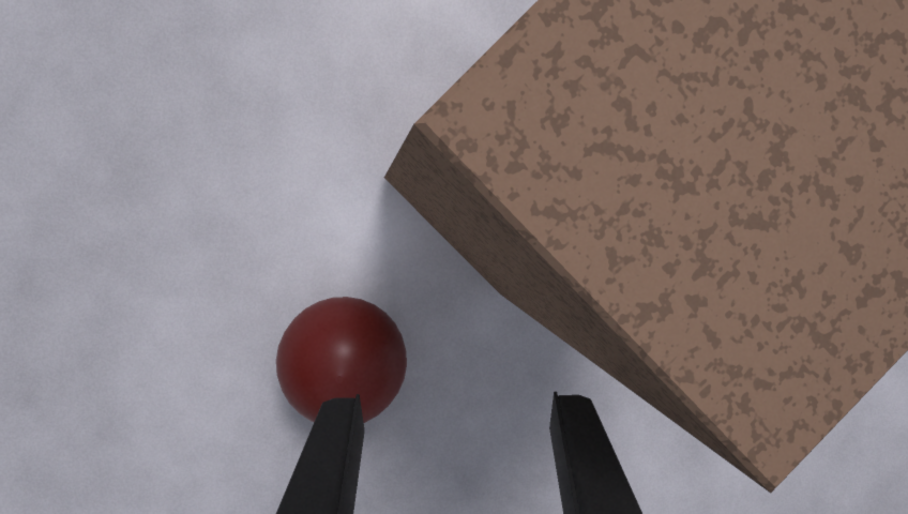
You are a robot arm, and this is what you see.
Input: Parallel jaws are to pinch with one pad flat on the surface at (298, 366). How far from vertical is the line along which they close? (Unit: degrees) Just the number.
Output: 37
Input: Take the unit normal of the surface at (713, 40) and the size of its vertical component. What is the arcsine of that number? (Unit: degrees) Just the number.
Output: 90
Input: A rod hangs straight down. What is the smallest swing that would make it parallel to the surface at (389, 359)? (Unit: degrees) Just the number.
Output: 42
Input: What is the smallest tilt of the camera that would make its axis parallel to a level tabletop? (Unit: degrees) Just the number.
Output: 81
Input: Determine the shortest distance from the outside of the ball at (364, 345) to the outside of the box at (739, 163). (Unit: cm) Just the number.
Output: 3.2
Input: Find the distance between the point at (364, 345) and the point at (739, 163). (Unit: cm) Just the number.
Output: 13.9
